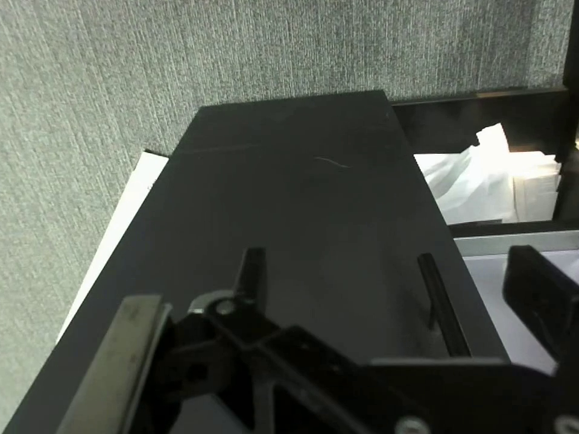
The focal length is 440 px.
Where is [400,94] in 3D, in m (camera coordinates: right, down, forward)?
(0.204, -0.225, 0.805)

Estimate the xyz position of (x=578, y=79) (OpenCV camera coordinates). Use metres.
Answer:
(0.428, -0.203, 0.636)

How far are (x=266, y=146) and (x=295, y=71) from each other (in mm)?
297

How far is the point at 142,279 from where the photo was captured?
0.36 metres

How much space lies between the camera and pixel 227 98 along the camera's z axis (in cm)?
83.9

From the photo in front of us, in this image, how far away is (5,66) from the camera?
842mm

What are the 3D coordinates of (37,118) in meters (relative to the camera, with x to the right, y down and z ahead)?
(-0.492, -0.193, 0.891)

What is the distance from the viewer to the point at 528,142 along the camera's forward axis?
71.4cm

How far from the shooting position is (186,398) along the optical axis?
11.5 cm

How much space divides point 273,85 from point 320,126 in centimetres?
27.1

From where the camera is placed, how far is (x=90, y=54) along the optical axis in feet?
2.68

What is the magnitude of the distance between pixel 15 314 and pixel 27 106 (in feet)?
1.98

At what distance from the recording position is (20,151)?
3.062 ft

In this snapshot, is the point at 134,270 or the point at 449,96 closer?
the point at 134,270

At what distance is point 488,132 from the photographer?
2.138 ft

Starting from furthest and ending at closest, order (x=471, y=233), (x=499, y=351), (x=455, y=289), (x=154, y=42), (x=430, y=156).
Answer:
(x=154, y=42)
(x=430, y=156)
(x=471, y=233)
(x=455, y=289)
(x=499, y=351)

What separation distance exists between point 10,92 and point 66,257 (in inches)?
15.47

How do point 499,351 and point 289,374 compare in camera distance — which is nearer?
point 289,374

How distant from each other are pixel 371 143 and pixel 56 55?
25.04 inches

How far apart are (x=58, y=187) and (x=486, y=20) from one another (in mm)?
899

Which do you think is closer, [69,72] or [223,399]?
[223,399]

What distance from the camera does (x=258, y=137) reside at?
0.59m

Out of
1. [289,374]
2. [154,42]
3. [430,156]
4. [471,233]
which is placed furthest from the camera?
[154,42]
